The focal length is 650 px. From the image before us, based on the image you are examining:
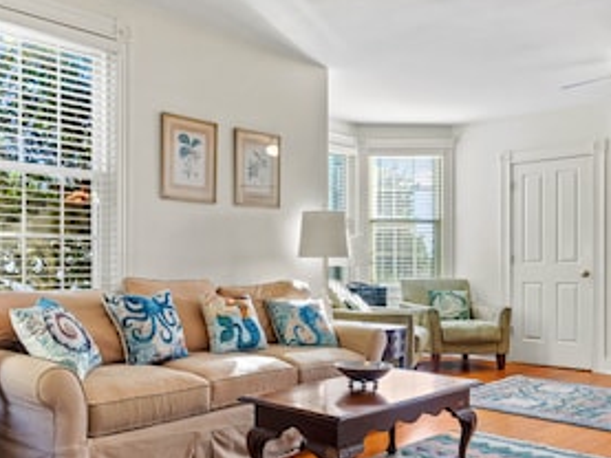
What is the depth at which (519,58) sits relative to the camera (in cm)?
515

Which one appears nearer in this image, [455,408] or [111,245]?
[455,408]

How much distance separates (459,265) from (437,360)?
1.32m

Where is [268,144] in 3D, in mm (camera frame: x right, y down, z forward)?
(-290, -613, 4835)

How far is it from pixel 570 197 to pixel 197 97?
4.06 m

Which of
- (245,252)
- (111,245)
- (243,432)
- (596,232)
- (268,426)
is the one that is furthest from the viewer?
(596,232)

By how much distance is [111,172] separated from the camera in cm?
381

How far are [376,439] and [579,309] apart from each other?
3.61 meters

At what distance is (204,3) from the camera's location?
13.1 feet

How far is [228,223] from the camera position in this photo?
4536 millimetres

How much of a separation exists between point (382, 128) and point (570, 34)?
2952 mm

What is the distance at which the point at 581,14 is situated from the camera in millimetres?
4278

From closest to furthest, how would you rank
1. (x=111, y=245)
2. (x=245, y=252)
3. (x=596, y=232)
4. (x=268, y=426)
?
(x=268, y=426)
(x=111, y=245)
(x=245, y=252)
(x=596, y=232)

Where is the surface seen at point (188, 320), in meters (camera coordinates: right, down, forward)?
(-0.68, 0.53, 3.69)

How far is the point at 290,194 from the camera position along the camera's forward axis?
16.5 feet

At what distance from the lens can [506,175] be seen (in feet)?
23.2

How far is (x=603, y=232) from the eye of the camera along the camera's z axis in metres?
6.39

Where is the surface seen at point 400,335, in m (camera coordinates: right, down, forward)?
(0.65, 0.76, 4.61)

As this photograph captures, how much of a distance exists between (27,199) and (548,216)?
516cm

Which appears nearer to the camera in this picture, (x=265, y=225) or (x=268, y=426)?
(x=268, y=426)

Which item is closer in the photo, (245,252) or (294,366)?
(294,366)

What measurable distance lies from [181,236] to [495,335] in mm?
3490

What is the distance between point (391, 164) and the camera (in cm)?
745
